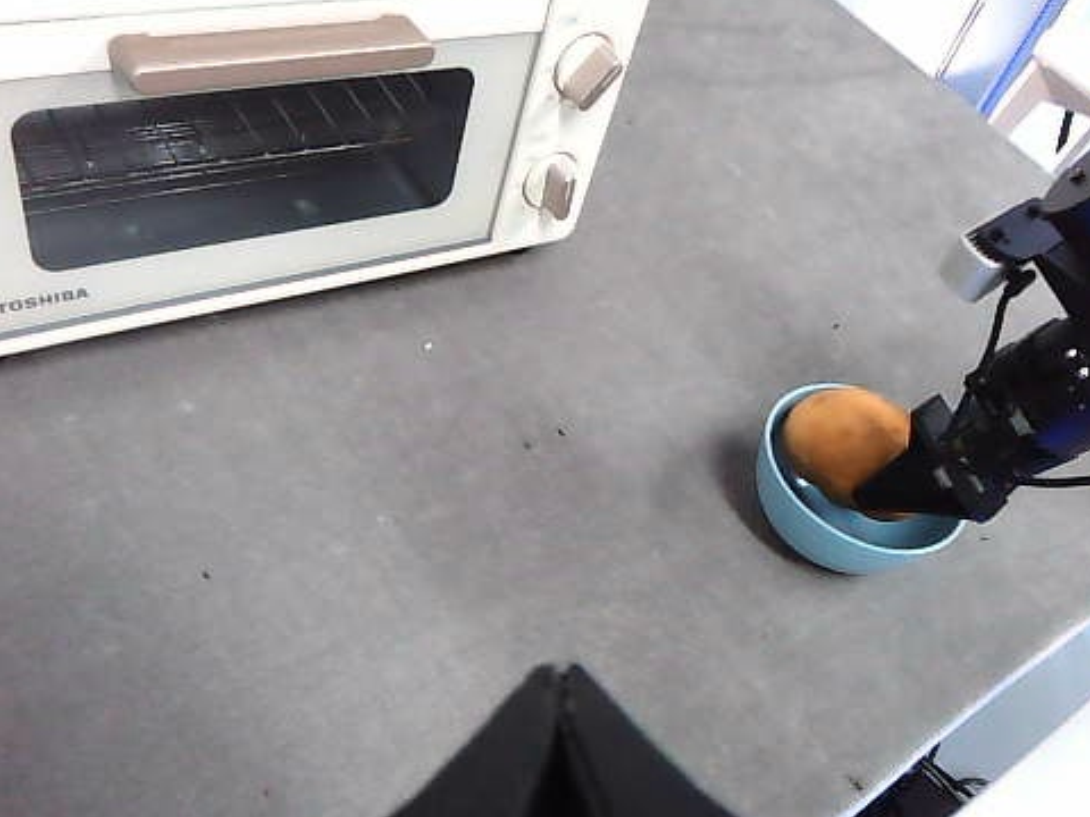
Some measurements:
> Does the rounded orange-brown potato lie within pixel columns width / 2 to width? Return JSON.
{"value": "yes"}
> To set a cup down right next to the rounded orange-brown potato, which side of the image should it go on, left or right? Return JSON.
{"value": "right"}
